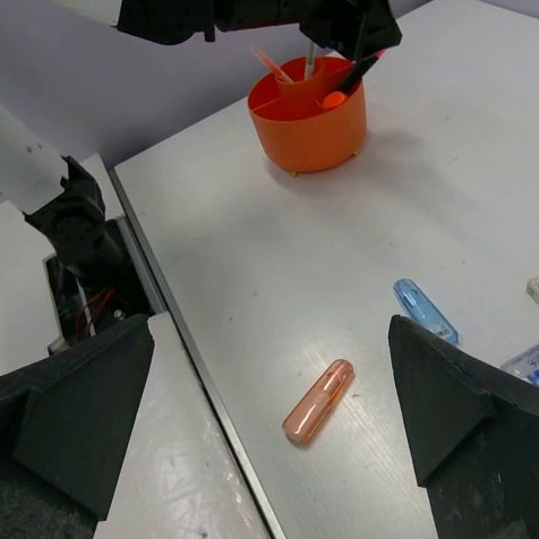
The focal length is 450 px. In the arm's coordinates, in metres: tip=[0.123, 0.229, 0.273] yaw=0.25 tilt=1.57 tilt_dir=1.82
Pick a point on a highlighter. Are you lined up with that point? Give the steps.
Highlighter: pixel (305, 419)
Spot straight below the gripper: (365, 502)
Offset right in the picture ≈ -0.043 m
Offset up in the picture ≈ 0.065 m
Picture right, in the arm's axes = (cos(yaw), sin(yaw)) = (cos(0.25), sin(0.25)) = (0.969, 0.247)
Picture up, in the arm's axes = (-sin(yaw), cos(yaw)) = (-0.247, 0.969)
Move = offset right * picture right + offset up * picture up = -0.043 * (0.969, 0.247) + 0.065 * (-0.247, 0.969) = (-0.058, 0.052) m
Target = tip + move = (0.123, 0.229) + (-0.058, 0.052) = (0.065, 0.281) m
Distance to move = sqrt((-0.058)^2 + 0.052^2) = 0.078 m
Lined up (within 0.02 m)? 0.078 >= 0.02, so no
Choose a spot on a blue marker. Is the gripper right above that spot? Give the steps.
Blue marker: pixel (418, 306)
Spot straight below the gripper: (365, 502)
Offset right in the picture ≈ 0.069 m
Offset up in the picture ≈ 0.163 m
Picture right, in the arm's axes = (cos(yaw), sin(yaw)) = (cos(0.25), sin(0.25)) = (0.969, 0.247)
Picture up, in the arm's axes = (-sin(yaw), cos(yaw)) = (-0.247, 0.969)
Move = offset right * picture right + offset up * picture up = 0.069 * (0.969, 0.247) + 0.163 * (-0.247, 0.969) = (0.027, 0.175) m
Target = tip + move = (0.123, 0.229) + (0.027, 0.175) = (0.150, 0.404) m
Distance to move = sqrt(0.027^2 + 0.175^2) = 0.177 m
Lined up (within 0.02 m)? 0.177 >= 0.02, so no
